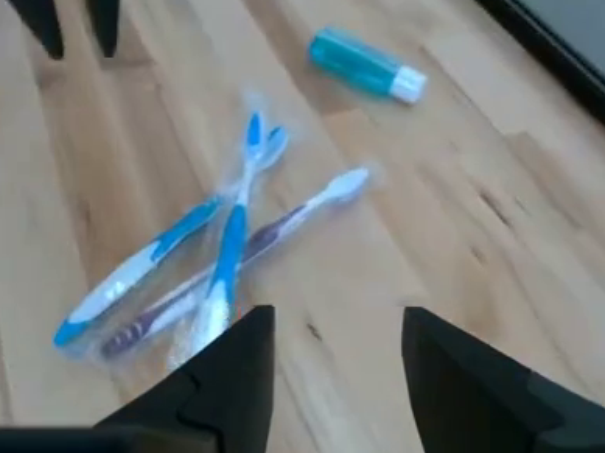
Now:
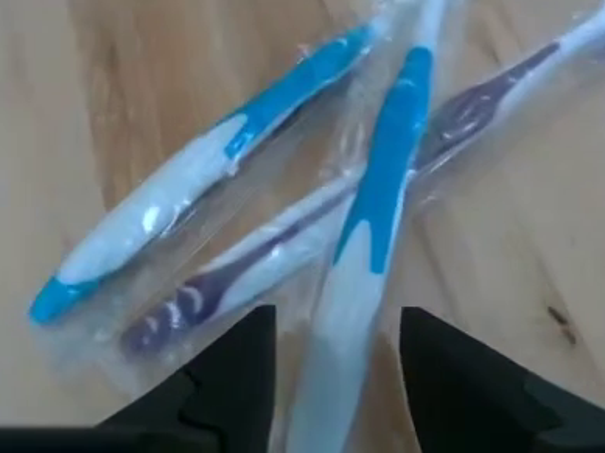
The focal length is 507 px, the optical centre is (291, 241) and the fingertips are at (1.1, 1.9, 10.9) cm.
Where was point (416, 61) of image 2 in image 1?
[237, 215]
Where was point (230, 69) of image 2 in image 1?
[151, 218]
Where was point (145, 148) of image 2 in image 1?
[108, 258]
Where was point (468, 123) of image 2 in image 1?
[267, 240]
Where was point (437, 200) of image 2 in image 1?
[253, 276]
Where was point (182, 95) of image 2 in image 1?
[126, 232]
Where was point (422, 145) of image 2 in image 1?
[244, 251]
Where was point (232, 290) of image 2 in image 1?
[156, 322]
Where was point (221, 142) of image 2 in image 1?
[148, 254]
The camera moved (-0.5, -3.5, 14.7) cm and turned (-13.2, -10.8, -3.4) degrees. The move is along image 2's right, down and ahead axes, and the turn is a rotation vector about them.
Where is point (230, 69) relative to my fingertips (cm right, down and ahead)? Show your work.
Same point in image 1: (151, 218)
Lens distortion: small
Corrected for the turn = (151, 218) rotated by (13.2, 10.8, 3.4) degrees = (252, 94)
Shift in y = 94 - 69 = 25 px
Pixels from centre = 94 - 241 = -147 px
Depth = (focal length · move down - pixels from centre · move ahead) / shift = (507 · (-3.5) - (-147) · 14.7) / 25 = (-1774.5 - (-2160.9)) / 25 = 386.4 / 25 = 15.5 cm
Right of the camera = (x - centre x) · depth / focal length = (230 - 291) · 15.5 / 507 = -1.9 cm
Down from the camera = (y - centre y) · depth / focal length = (69 - 241) · 15.5 / 507 = -5.3 cm
From the fingertips = (right, down, depth) - fingertips = (-1.9, -5.3, 15.5) - (1.1, 1.9, 10.9) = (-3.0, -7.2, 4.6) cm
Between the fingers? no
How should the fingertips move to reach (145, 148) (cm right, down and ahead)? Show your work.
Same point in image 1: (108, 258)
Lens distortion: small
Corrected for the turn = (108, 258) rotated by (13.2, 10.8, 3.4) degrees = (211, 134)
Shift in x = 211 - 145 = 66 px
Pixels from centre = 211 - 291 = -80 px
Depth = (focal length · move right - pixels from centre · move ahead) / shift = (507 · (-0.5) - (-80) · 14.7) / 66 = (-253.5 - (-1176)) / 66 = 922.5 / 66 = 14.0 cm
Right of the camera = (x - centre x) · depth / focal length = (145 - 291) · 14.0 / 507 = -4.0 cm
Down from the camera = (y - centre y) · depth / focal length = (148 - 241) · 14.0 / 507 = -2.6 cm
From the fingertips = (right, down, depth) - fingertips = (-4.0, -2.6, 14.0) - (1.1, 1.9, 10.9) = (-5.1, -4.5, 3.1) cm
Between the fingers? no
